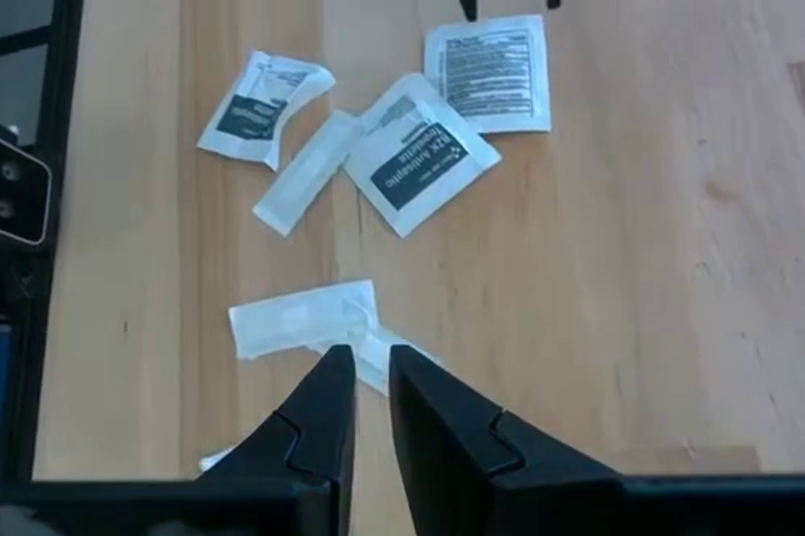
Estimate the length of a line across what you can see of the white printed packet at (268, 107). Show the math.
Physical size ≈ 5.5 cm
Edge pixels: (236, 157), (298, 61)
Apparent size = √((298 - 236)² + (157 - 61)²) = 114 px
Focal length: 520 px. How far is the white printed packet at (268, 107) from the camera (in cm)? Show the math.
Distance from the camera = focal length × physical size / apparent size = 520 × 5.5 / 114 = 25.1 cm
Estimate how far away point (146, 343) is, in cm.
22.8
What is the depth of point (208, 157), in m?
0.246
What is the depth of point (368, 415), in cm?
19.6
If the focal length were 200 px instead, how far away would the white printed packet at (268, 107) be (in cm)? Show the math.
Distance from the camera = focal length × physical size / apparent size = 200 × 5.5 / 114 = 9.6 cm
